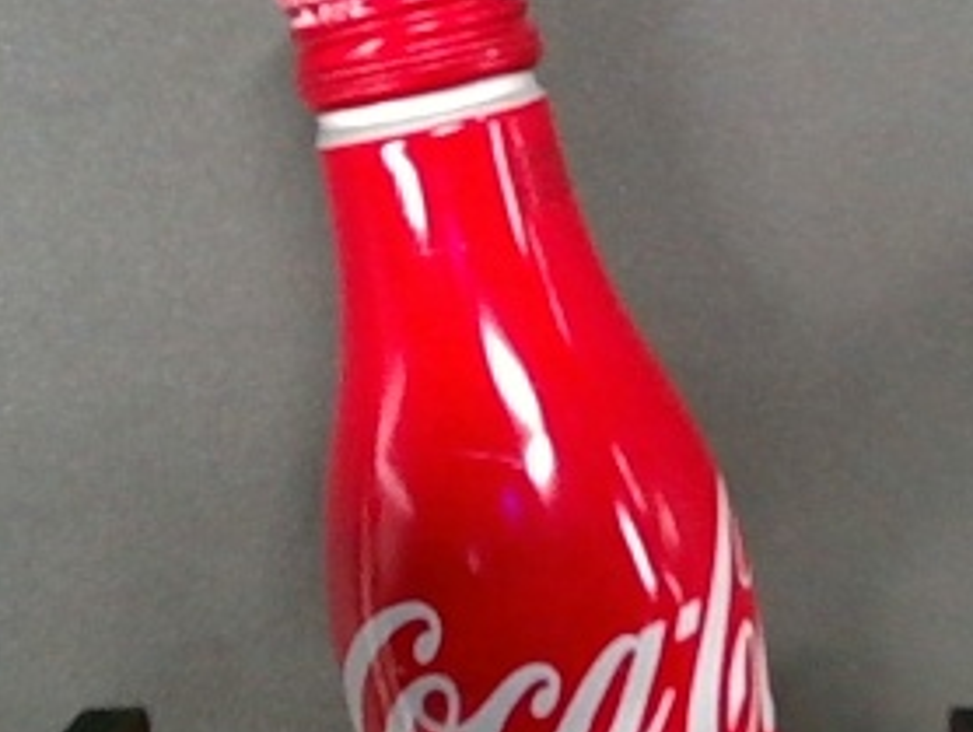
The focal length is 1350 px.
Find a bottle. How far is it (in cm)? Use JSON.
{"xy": [540, 586], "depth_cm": 14.3}
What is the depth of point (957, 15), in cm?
19.0
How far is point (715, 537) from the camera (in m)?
0.15
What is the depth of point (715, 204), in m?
0.19
